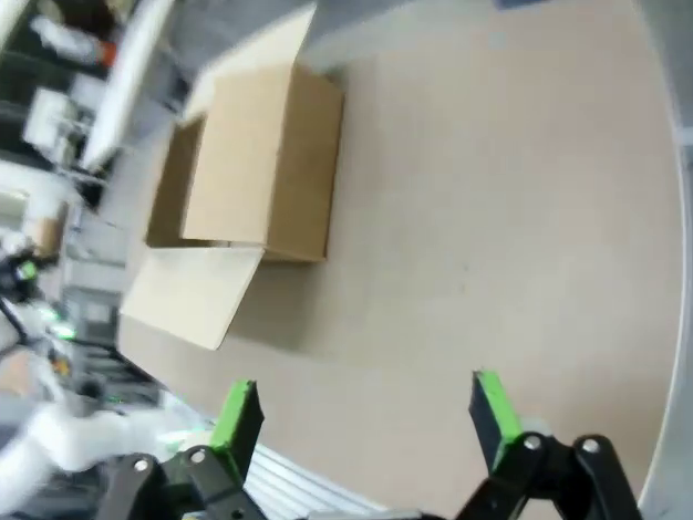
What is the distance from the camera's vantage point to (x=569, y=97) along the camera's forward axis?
33.8cm

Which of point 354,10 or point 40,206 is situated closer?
point 354,10

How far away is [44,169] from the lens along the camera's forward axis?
148.12 inches

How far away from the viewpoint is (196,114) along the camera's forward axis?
659 mm

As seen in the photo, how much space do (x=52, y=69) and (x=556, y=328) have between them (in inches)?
220.82

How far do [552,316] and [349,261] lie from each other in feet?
0.831

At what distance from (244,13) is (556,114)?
3.041m

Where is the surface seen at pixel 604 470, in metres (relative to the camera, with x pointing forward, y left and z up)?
(0.073, -0.063, -0.051)

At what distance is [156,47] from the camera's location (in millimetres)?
1545

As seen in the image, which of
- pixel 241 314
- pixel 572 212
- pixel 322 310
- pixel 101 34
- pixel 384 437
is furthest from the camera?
pixel 101 34

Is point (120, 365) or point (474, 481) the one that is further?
point (120, 365)

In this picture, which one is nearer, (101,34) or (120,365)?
(120,365)

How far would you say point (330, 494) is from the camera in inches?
22.69

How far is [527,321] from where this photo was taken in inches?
13.56

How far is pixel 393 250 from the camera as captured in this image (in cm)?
45.4

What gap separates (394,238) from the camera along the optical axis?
45.6 cm

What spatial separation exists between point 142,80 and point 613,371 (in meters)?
1.901

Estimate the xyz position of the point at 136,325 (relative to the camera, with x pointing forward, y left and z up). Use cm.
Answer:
(90.1, 52.8, -16.3)

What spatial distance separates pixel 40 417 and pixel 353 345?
2.548ft

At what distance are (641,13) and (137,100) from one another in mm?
1803

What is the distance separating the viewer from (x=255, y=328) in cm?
59.1

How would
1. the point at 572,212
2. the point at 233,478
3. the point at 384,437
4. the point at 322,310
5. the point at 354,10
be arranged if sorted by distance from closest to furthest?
the point at 233,478 → the point at 572,212 → the point at 384,437 → the point at 322,310 → the point at 354,10

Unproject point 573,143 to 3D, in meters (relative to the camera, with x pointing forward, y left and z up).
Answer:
(0.333, -0.220, 0.115)
